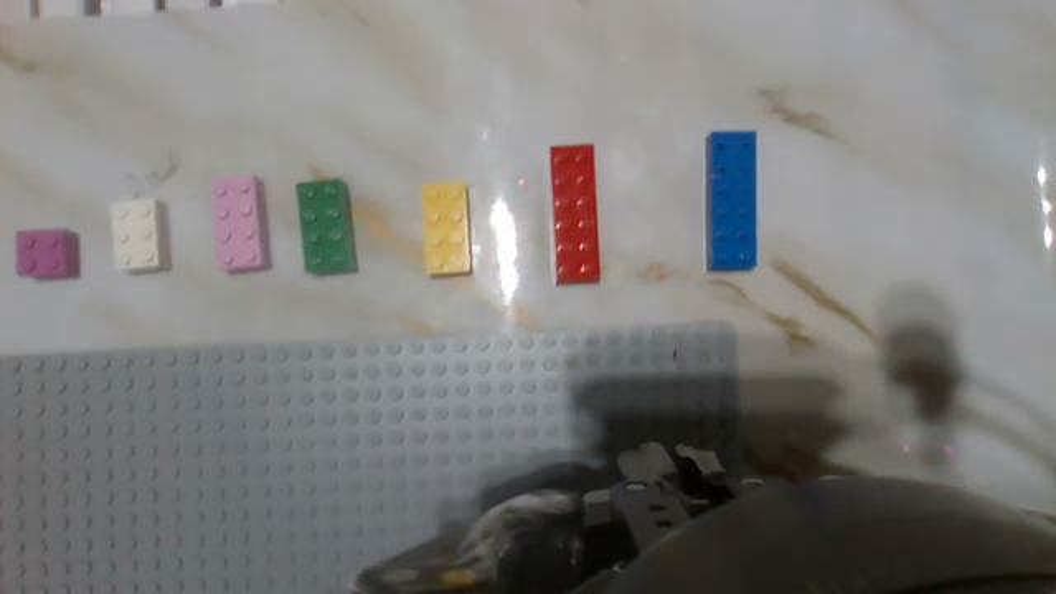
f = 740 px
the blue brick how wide 0.7 inches.
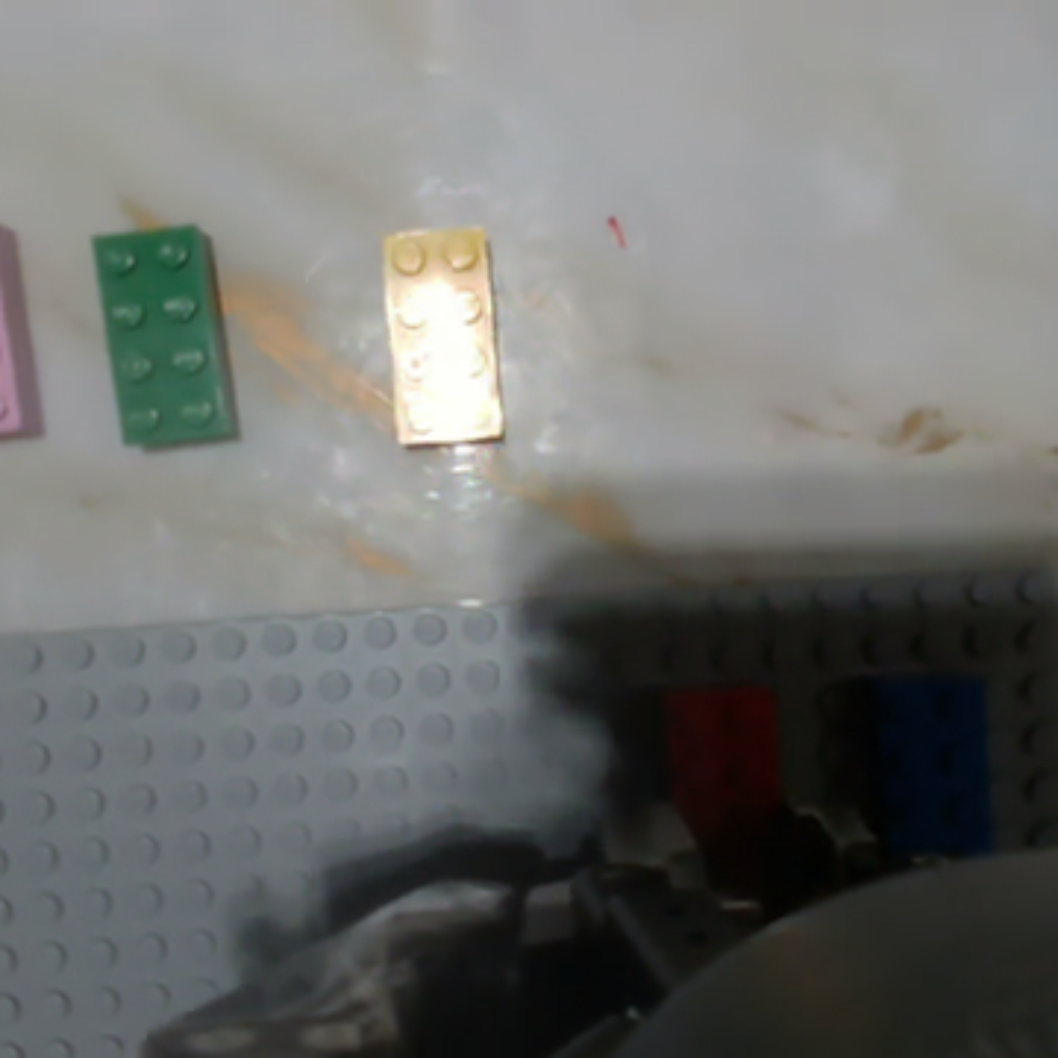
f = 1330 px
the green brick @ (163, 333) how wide 0.7 inches.
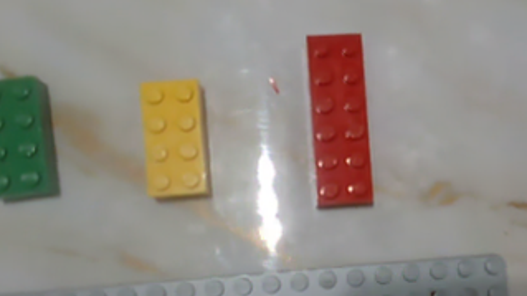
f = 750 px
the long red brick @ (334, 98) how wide 0.6 inches.
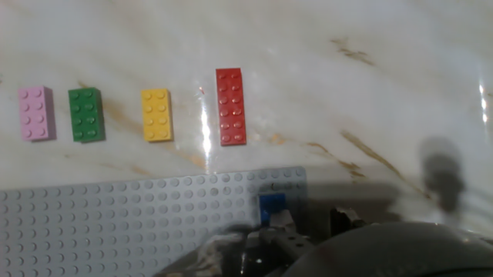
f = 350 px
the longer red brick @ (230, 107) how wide 0.6 inches.
